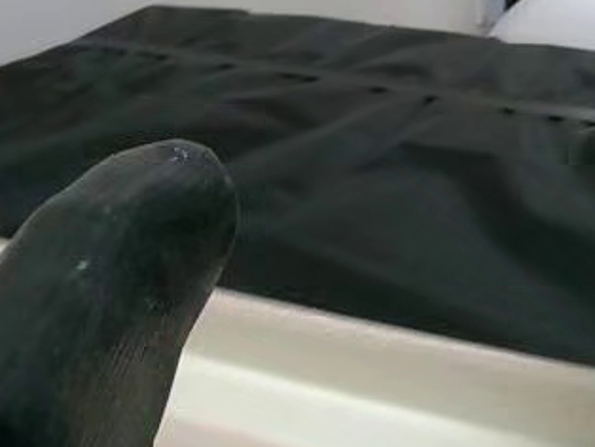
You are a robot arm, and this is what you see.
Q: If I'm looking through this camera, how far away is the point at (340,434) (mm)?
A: around 239 mm
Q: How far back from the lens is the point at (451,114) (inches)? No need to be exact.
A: around 16 in
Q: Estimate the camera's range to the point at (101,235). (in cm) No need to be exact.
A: around 7 cm
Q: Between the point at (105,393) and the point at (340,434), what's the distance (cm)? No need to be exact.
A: around 18 cm
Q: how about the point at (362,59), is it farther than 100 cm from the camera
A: no
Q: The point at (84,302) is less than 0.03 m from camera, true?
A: no
